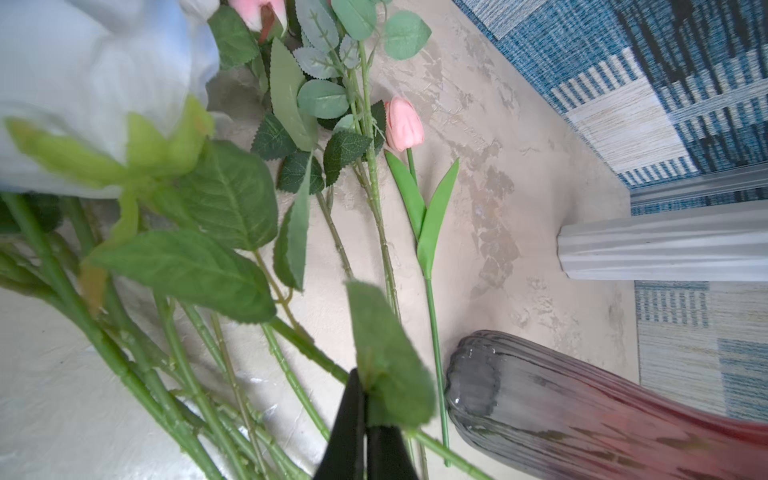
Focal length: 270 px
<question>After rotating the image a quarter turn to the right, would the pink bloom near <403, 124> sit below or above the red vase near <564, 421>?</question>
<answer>above</answer>
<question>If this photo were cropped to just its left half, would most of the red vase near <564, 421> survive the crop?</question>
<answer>no</answer>
